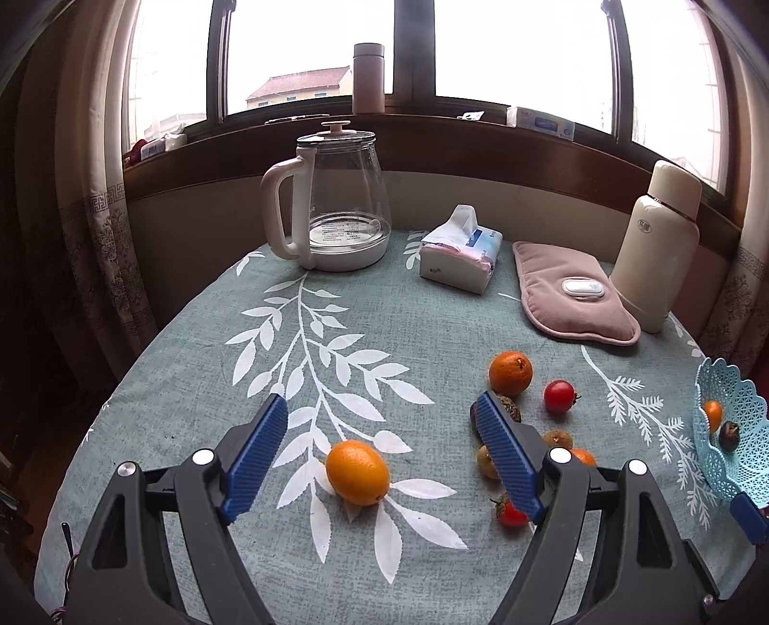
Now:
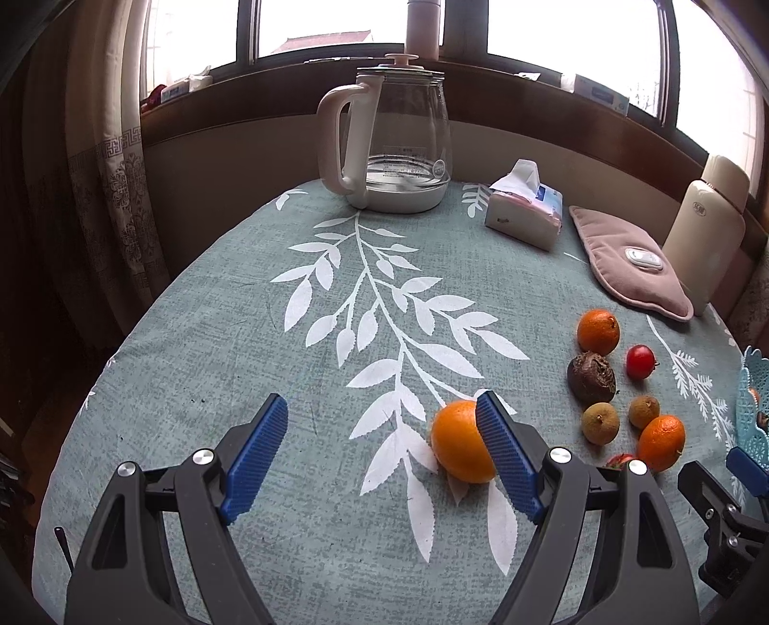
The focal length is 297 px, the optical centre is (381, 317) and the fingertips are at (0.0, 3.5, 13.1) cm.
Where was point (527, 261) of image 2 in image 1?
[452, 309]
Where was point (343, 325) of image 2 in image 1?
[276, 380]
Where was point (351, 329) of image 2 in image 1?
[281, 383]
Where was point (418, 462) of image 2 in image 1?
[321, 487]
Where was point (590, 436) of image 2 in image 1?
[484, 471]
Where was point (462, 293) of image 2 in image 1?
[380, 346]
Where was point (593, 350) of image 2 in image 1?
[499, 391]
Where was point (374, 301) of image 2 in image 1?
[303, 359]
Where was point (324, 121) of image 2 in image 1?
[266, 195]
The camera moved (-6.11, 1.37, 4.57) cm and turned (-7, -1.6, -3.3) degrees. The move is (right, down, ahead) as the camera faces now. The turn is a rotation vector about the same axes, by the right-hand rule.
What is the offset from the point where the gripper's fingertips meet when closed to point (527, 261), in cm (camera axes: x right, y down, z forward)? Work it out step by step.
Match in image 1: (452, 309)
Lens distortion: too large to triangulate
Estimated depth: about 27.7 cm
Right of the camera: about 15.2 cm
Down from the camera: about -5.8 cm
From the fingertips = (right, down, depth) - fingertips = (15.2, -5.8, 27.7) - (0.0, 3.5, 13.1) = (15.2, -9.3, 14.6) cm
Between the fingers? no
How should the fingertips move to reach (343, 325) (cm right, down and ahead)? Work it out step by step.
Match in image 1: (276, 380)
Lens distortion: too large to triangulate
Estimated depth: about 20.7 cm
Right of the camera = (x - centre x) * depth / focal length = (343 - 381) * 20.7 / 297 = -2.6 cm
Down from the camera = (y - centre y) * depth / focal length = (325 - 317) * 20.7 / 297 = 0.6 cm
From the fingertips = (right, down, depth) - fingertips = (-2.6, 0.6, 20.7) - (0.0, 3.5, 13.1) = (-2.6, -2.9, 7.6) cm
Between the fingers? no
